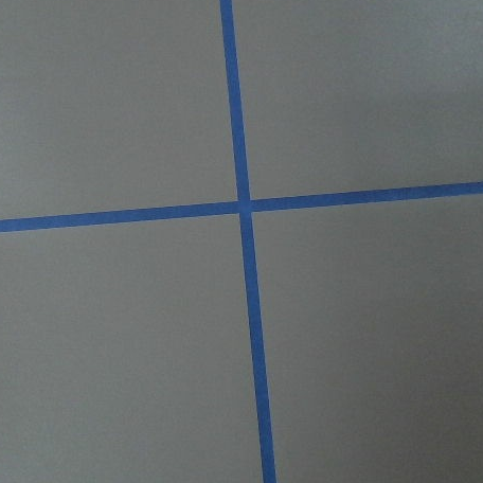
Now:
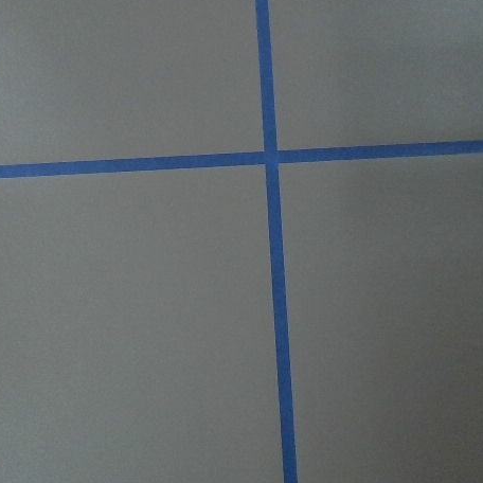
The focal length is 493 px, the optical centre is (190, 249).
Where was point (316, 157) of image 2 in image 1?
[287, 205]
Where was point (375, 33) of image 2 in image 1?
[338, 87]
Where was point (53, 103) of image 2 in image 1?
[38, 160]
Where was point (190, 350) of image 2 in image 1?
[173, 393]
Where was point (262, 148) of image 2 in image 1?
[236, 199]
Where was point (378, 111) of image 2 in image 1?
[344, 161]
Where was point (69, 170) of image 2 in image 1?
[54, 223]
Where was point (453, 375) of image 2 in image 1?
[426, 410]
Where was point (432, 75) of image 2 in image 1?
[394, 125]
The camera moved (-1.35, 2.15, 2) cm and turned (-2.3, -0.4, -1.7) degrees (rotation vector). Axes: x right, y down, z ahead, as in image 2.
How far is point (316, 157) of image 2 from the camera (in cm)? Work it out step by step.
In image 1: (287, 205)
Lens distortion: small
With the camera's turn undone = (287, 205) rotated by (2.3, 0.4, 1.7) degrees = (293, 188)
Shift in y = 188 - 157 = 31 px
Pixels from centre = 188 - 249 = -61 px
Depth = (focal length × move down - pixels from centre × move ahead) / shift = (493 × 2.15 - (-61) × 2) / 31 = (1059.95 - (-122)) / 31 = 1181.95 / 31 = 38.1 cm
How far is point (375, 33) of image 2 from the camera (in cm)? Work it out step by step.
In image 1: (338, 87)
Lens distortion: small
With the camera's turn undone = (338, 87) rotated by (2.3, 0.4, 1.7) degrees = (349, 69)
Shift in y = 69 - 33 = 36 px
Pixels from centre = 69 - 249 = -180 px
Depth = (focal length × move down - pixels from centre × move ahead) / shift = (493 × 2.15 - (-180) × 2) / 36 = (1059.95 - (-360)) / 36 = 1419.95 / 36 = 39.4 cm
